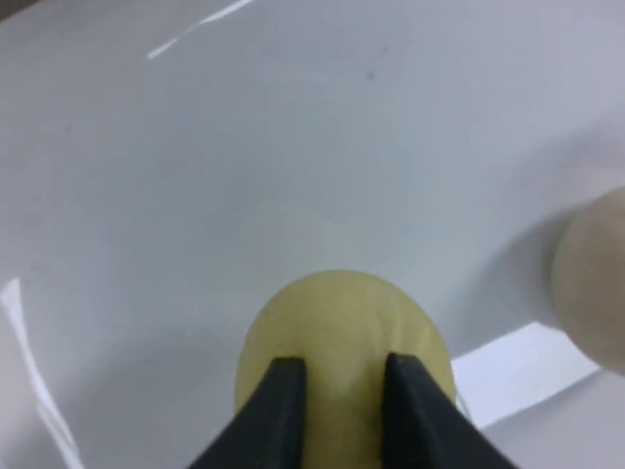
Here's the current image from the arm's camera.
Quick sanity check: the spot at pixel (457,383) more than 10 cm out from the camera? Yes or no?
yes
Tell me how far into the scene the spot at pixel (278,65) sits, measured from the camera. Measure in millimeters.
164 mm
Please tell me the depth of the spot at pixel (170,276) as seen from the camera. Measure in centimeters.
16.6 cm
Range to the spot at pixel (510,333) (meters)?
0.190 m
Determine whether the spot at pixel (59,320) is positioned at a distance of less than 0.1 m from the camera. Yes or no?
no
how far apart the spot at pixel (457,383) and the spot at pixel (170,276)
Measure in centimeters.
8.9 cm
